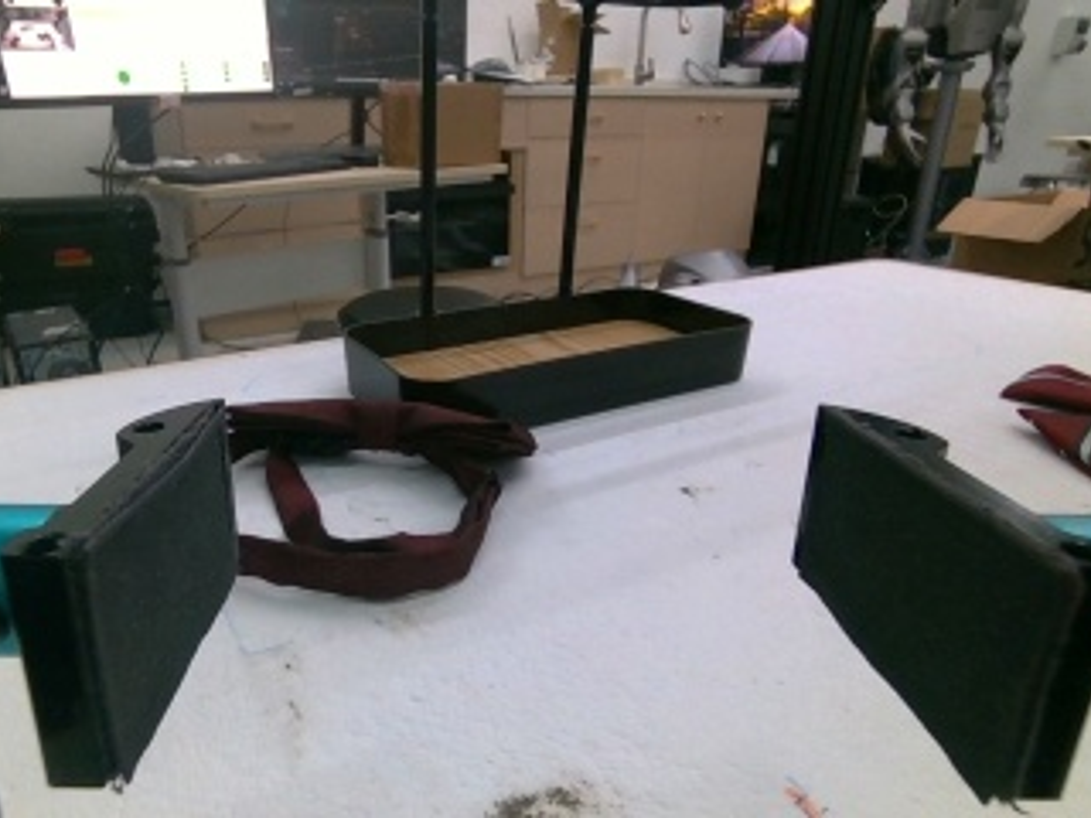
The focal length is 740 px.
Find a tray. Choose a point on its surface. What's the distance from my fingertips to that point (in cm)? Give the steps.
Where the fingertips would meet: at (507, 457), depth: about 11.4 cm
Tray: at (516, 369), depth: about 31.8 cm
Ahead = object depth - fingertip depth = 31.8 - 11.4 = 20.4 cm
Right of the fingertips: about 2.1 cm
Down from the fingertips: about -2.4 cm
Straight-line distance = sqrt(ahead^2 + right^2 + down^2) = sqrt(20.4^2 + 2.1^2 + (-2.4)^2) = 20.6 cm
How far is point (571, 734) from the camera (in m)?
0.172
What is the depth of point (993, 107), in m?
2.907
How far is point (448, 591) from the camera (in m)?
0.223
